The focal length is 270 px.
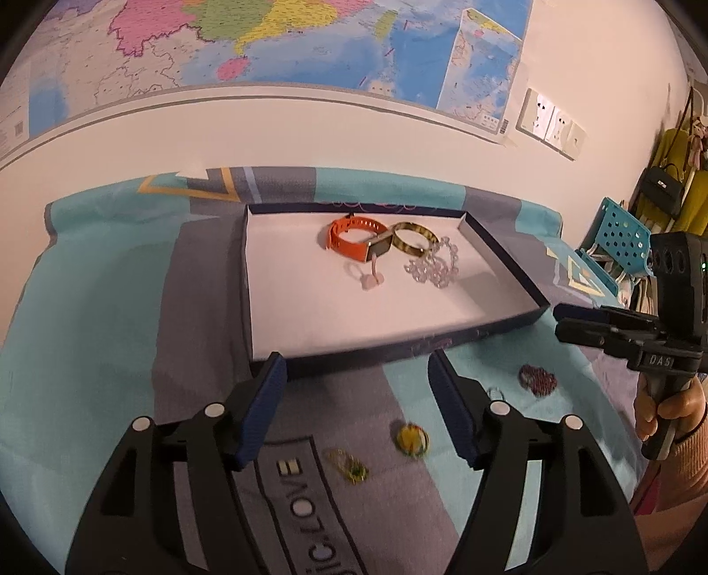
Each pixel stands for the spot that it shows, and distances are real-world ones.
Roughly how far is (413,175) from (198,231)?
1.033 feet

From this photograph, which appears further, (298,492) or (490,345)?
(490,345)

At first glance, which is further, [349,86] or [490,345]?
[349,86]

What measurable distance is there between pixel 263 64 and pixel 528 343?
428 millimetres

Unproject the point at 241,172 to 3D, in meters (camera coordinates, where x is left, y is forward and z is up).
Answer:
(0.144, 0.298, 0.141)

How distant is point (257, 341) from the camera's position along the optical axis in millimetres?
185

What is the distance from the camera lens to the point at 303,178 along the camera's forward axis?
327mm

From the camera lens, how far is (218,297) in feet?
0.674

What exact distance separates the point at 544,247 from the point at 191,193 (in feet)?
1.948

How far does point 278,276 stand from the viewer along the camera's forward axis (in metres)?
0.237

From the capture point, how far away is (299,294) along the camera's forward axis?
22.7 cm

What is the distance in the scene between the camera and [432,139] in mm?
357

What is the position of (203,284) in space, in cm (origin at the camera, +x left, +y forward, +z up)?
(13.4, 21.1, 0.1)

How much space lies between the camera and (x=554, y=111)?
34.3 centimetres

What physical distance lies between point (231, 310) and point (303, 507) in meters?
0.153

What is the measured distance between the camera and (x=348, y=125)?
0.313 m

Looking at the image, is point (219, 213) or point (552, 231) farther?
point (552, 231)

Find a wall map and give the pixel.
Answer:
(248, 40)
